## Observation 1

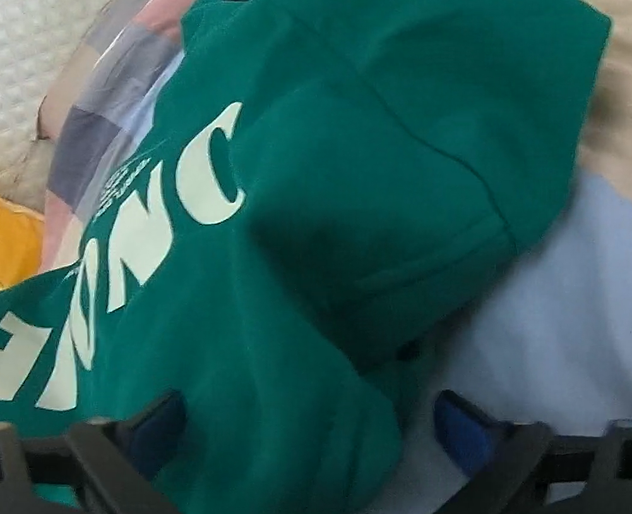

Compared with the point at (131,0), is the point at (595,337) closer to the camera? Yes
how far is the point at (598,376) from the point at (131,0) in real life It's about 102.4 cm.
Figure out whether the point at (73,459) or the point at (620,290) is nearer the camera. The point at (73,459).
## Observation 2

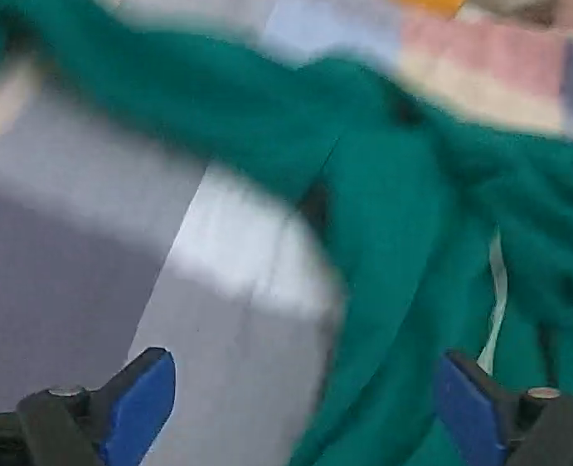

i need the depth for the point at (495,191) Roughly 53.9 cm.
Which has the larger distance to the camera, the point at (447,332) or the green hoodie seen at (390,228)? The green hoodie seen at (390,228) is deeper.
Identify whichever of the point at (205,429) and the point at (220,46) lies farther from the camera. Probably the point at (220,46).
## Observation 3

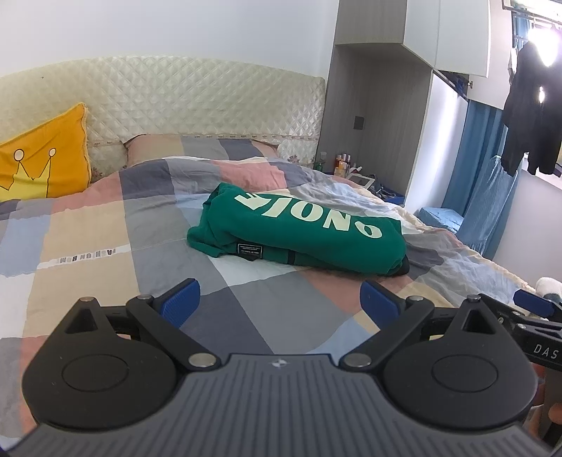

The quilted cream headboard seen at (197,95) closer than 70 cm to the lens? No
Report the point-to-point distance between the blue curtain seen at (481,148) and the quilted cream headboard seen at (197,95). About 212.1 cm, straight-line.
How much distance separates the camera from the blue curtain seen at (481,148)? That's 165.5 cm.
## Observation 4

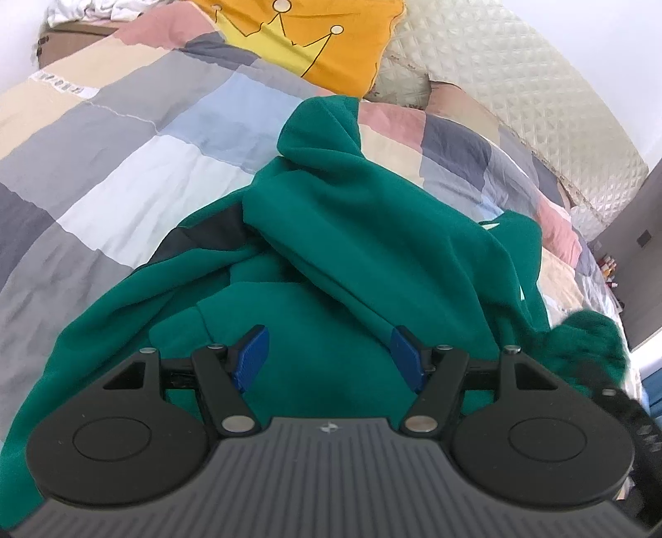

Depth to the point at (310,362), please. 19.1 cm from the camera.
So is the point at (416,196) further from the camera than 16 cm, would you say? Yes
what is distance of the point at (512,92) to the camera Roughly 76.2 cm from the viewpoint.
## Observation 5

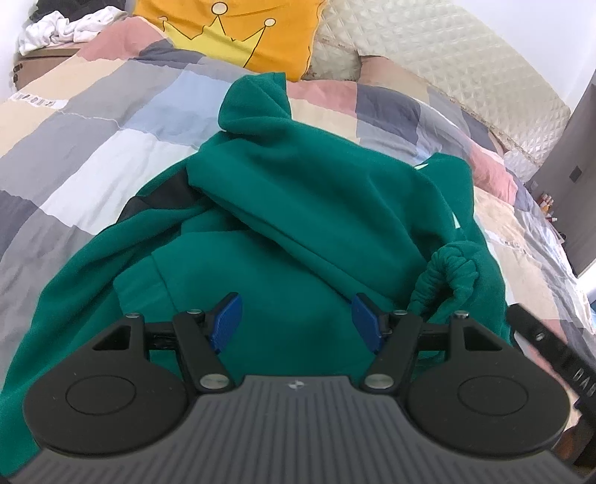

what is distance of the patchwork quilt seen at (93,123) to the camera Roughly 32.3 cm from the viewpoint.
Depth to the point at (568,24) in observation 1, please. 11.7 cm from the camera.
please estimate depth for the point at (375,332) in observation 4 I'd say 21.0 cm.
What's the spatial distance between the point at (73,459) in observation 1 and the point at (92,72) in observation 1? About 80.7 cm apart.
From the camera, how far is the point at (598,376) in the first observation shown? Roughly 11.8 cm.
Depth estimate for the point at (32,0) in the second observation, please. 45.5 cm from the camera.
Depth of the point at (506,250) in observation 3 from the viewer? The depth is 173.5 cm.
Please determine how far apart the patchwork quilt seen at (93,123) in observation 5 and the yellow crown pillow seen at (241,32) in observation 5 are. Approximately 51.9 cm.
